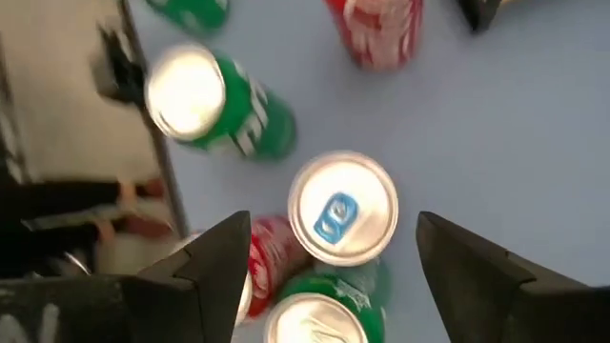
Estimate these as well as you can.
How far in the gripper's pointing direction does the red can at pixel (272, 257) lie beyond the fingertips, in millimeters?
Estimated 66 mm.
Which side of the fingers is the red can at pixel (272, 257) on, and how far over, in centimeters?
For the red can at pixel (272, 257): 3.3 cm to the left.
